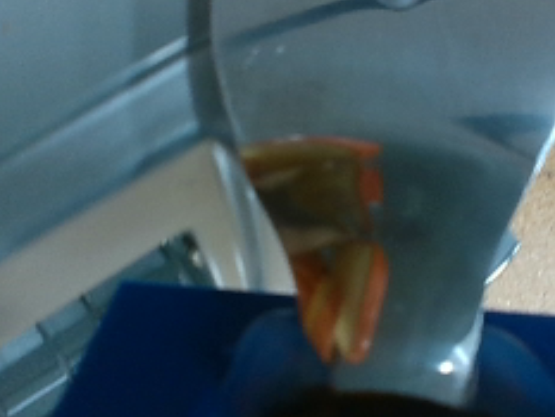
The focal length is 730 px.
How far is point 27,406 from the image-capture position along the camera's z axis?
23.2 centimetres

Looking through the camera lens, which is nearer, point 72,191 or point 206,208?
point 72,191

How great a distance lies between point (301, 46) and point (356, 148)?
0.52 inches

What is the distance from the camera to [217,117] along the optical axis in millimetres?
96

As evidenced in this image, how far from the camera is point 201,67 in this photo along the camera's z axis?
0.093 m

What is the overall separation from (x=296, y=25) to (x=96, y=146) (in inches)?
1.15

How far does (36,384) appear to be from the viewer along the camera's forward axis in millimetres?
234

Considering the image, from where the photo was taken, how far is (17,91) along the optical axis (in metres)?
0.088

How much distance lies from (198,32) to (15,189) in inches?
1.15

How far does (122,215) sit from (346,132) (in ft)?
0.113

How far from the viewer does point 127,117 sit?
9.2cm

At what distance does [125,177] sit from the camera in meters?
0.094

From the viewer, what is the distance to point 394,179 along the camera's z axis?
0.080 meters

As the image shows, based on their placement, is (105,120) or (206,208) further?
(206,208)

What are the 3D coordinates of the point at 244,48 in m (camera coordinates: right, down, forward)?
(-0.004, -0.018, 0.082)

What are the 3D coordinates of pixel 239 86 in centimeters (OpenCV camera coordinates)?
(-0.4, -1.4, 8.3)

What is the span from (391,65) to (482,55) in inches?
0.40

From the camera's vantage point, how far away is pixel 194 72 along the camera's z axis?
0.306ft

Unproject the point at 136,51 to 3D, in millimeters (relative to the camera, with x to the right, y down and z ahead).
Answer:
(-17, -20, 91)

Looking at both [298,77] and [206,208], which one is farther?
[206,208]
